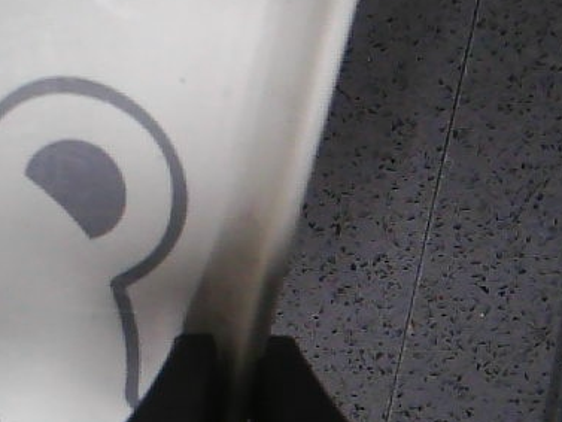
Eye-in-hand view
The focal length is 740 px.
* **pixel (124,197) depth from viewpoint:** 5 inches.
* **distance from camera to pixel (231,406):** 4 inches.
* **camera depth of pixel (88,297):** 5 inches.
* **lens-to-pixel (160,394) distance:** 4 inches.
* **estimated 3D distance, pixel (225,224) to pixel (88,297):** 1 inch.
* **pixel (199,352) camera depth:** 4 inches.
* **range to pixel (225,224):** 5 inches.
